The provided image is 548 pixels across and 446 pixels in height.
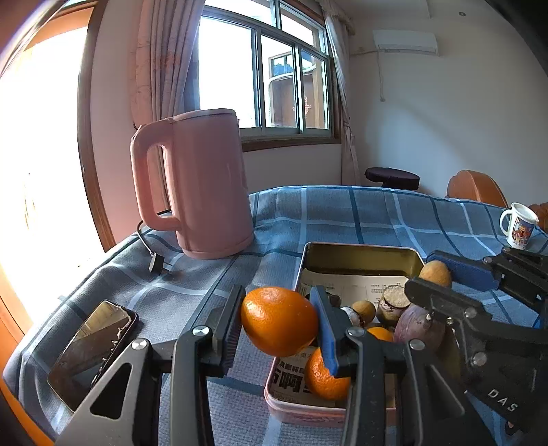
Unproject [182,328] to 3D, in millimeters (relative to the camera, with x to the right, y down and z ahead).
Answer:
(-99, 96, 191)

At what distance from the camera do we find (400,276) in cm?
24.6

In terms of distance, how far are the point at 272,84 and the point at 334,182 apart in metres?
1.33

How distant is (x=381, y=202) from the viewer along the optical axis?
40.4cm

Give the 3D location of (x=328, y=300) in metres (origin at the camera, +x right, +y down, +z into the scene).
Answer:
(0.026, 0.032, 0.100)

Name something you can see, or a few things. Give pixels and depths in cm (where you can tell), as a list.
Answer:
- blue checked cloth [377,213]: 39.1 cm
- small brown fruit [365,310]: 18.1 cm
- phone [91,350]
- pink kettle [202,185]: 28.2 cm
- white mug [519,224]
- rectangular tin [360,255]: 25.4 cm

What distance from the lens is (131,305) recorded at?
216 mm

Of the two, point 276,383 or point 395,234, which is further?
point 395,234

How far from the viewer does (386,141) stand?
2.13 metres

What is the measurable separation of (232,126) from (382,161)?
2.55m

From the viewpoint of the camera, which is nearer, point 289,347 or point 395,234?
point 289,347

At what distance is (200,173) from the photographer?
0.902 ft

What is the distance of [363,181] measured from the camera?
2446 mm

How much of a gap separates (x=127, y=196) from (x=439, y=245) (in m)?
1.11

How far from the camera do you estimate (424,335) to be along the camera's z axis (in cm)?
12.4

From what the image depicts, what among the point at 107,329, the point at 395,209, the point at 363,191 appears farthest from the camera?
the point at 363,191

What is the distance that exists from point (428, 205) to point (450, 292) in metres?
0.41

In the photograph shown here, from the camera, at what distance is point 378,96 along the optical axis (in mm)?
1909
